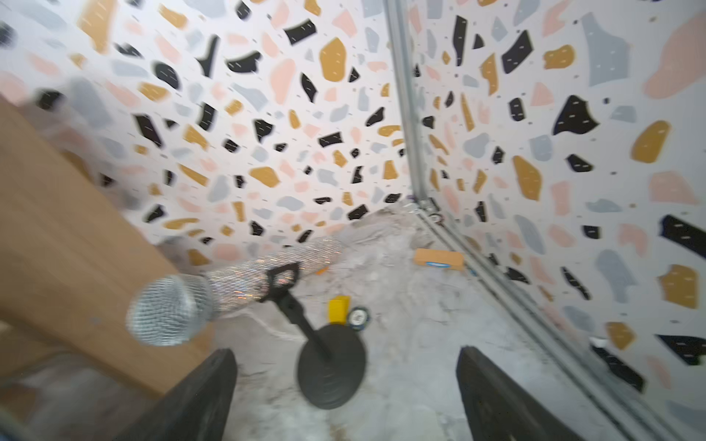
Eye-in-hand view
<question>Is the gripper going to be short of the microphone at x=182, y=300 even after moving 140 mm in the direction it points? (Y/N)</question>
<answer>N</answer>
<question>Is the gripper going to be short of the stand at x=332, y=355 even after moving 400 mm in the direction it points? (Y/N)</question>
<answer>N</answer>
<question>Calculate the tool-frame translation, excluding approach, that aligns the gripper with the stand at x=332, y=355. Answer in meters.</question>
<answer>0.026 m to the left, then 0.250 m down</answer>
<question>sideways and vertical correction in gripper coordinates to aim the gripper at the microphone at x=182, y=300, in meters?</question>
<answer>0.121 m to the left, then 0.041 m down</answer>
